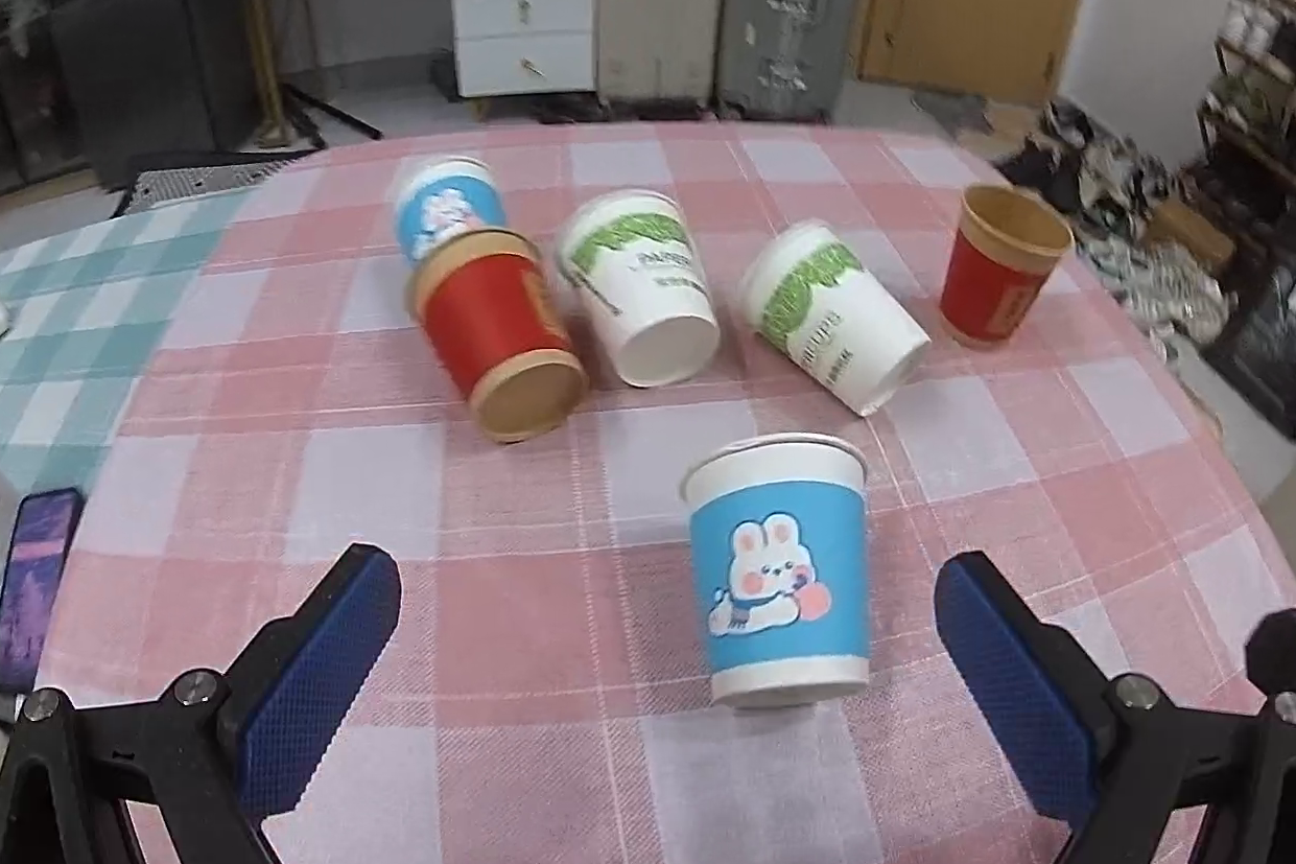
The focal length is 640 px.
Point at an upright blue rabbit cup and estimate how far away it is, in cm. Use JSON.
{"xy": [778, 566], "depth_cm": 19.7}
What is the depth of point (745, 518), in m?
0.21
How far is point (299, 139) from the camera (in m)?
1.55
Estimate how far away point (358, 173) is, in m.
0.49
